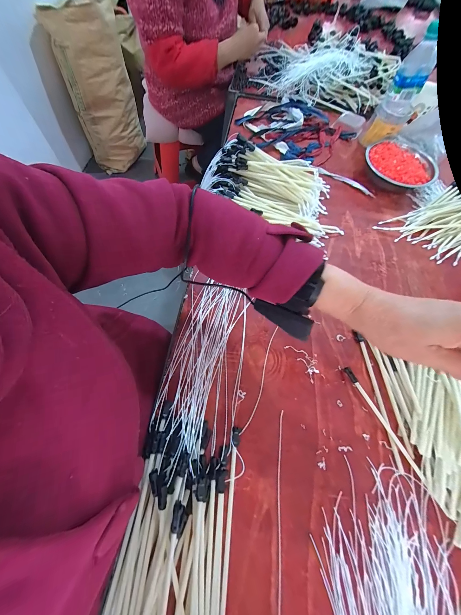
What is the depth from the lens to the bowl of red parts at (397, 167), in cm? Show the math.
Edges: (366, 149), (433, 181)
True size parallel to the image plane ≈ 18.7 cm
Size in the image = √((433 − 366)² + (181 − 149)²) = 74 px
Focal length ≈ 220 px
Depth = focal length × true size / size in the image = 220 × 18.7 / 74 = 55.6 cm
